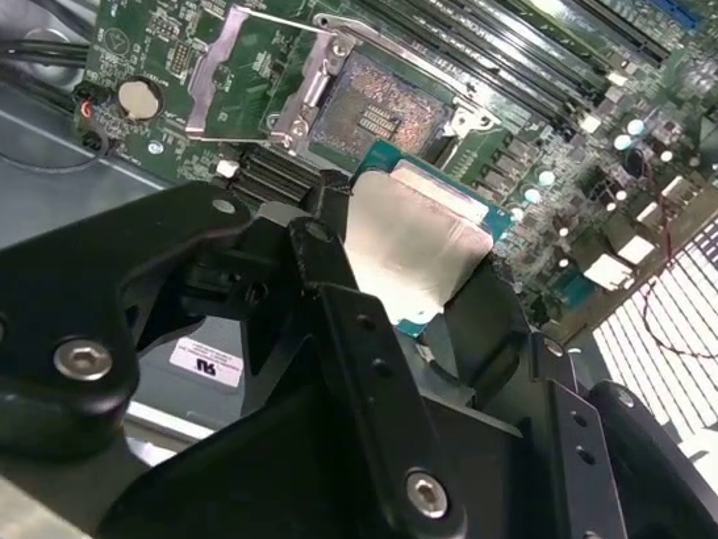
the cpu cover @ <238, 72> vs the surface at <168, 447> closest ... The surface at <168, 447>.
the surface at <520, 414> camera distance ... 9.9 cm.
depth reading for the surface at <355, 32> ... 24.5 cm.
the surface at <433, 62> distance from lens ... 25.2 cm.
